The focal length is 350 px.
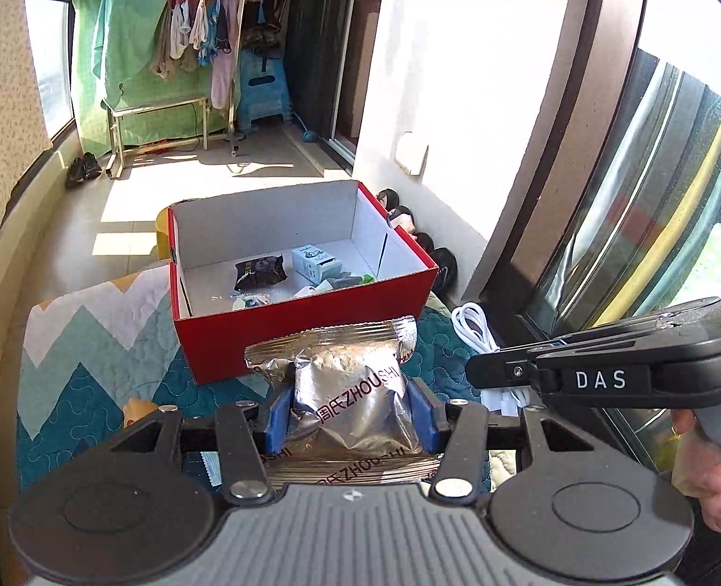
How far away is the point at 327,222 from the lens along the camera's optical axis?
51.2cm

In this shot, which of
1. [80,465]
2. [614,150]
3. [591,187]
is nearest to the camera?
[80,465]

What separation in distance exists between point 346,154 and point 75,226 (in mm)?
1267

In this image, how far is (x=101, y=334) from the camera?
1.156 feet

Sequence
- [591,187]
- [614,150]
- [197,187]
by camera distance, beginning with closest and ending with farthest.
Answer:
[614,150], [591,187], [197,187]

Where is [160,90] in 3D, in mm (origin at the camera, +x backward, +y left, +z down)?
(-1349, 992, -1033)

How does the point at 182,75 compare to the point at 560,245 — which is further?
the point at 182,75

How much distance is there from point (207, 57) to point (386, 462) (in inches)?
70.53

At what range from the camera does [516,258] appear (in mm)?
799

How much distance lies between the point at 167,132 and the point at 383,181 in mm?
1320

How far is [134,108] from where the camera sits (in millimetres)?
1308

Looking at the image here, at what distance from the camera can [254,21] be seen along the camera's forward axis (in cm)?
144.4

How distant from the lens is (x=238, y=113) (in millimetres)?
1731

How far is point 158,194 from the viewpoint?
1288 mm

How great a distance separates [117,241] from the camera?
103.6 centimetres

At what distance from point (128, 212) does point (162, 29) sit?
2.995 ft

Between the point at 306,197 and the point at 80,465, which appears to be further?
the point at 306,197

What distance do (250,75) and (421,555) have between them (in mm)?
2103

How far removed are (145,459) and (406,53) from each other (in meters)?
1.090

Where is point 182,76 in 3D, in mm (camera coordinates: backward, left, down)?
(-1361, 879, -1100)

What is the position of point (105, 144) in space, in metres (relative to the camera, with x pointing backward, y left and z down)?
(-1.460, 1.408, -0.846)

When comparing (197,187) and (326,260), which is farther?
(197,187)

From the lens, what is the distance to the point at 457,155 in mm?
810
